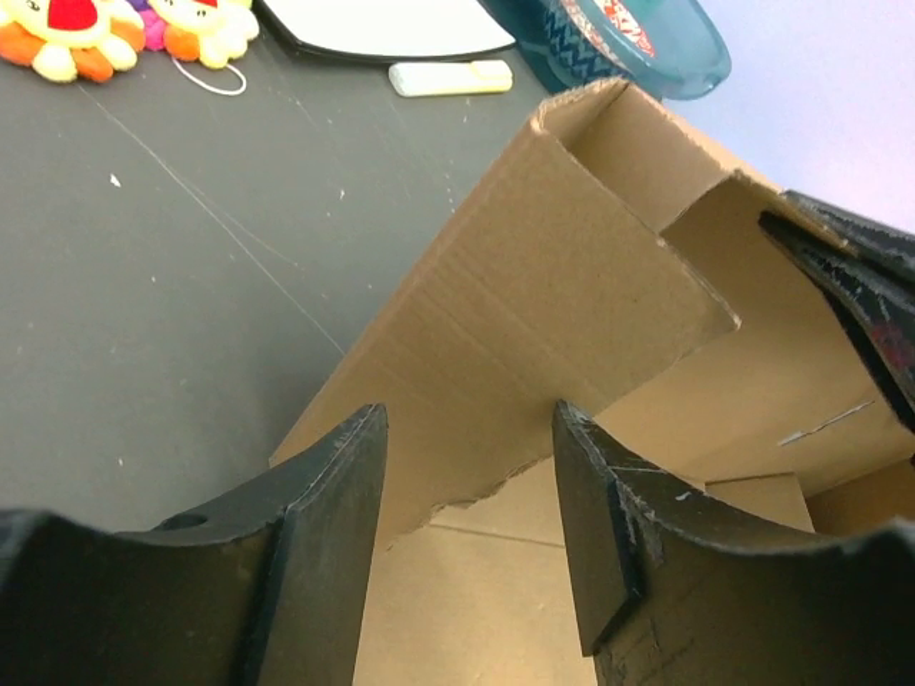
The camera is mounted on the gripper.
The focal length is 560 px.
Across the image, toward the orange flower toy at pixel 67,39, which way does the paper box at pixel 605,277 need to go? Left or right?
left
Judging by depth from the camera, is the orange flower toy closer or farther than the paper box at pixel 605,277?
farther
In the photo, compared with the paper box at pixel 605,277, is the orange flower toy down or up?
up
